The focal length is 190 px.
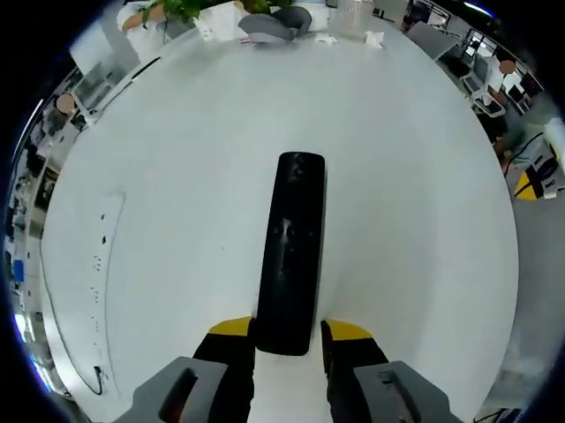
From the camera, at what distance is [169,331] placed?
0.388ft

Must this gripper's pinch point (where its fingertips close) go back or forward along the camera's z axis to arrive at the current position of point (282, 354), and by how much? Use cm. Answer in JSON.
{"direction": "back", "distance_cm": 2.3}

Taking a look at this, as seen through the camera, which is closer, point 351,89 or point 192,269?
point 192,269

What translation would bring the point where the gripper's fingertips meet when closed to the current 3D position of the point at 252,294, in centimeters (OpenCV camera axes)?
(-2.6, -0.1, 0.4)

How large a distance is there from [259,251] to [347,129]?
0.476 ft

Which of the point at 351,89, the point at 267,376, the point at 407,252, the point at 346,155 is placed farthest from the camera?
the point at 351,89

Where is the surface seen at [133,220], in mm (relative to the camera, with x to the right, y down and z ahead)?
(-168, -7, 144)

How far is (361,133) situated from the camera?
164 mm

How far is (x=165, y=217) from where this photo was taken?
144 millimetres

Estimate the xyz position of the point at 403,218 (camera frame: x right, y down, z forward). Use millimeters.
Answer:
(96, -8, 141)

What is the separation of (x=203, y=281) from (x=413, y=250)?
17.4 cm

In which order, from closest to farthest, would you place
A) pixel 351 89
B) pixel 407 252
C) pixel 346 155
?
pixel 407 252 → pixel 346 155 → pixel 351 89

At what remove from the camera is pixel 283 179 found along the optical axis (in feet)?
0.406

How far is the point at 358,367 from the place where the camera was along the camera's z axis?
0.052 meters

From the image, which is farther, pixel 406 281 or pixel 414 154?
pixel 414 154

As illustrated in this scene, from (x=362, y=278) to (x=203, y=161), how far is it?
0.174m

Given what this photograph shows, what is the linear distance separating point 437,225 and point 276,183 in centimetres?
15.2

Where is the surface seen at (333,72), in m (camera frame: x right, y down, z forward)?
(0.059, -0.225, 0.196)

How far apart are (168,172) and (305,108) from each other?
0.160 m

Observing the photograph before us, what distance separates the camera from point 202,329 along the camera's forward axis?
0.120 meters

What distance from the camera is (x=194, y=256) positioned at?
0.135m

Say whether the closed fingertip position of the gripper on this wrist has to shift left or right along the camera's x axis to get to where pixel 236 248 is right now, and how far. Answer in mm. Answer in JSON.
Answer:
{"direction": "left", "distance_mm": 40}

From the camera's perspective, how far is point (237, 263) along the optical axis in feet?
0.440

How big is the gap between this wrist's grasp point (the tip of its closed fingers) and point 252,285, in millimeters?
29

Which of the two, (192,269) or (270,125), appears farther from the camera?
(270,125)

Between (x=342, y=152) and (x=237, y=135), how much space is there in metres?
0.104

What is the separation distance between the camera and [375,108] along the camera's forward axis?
0.175 meters
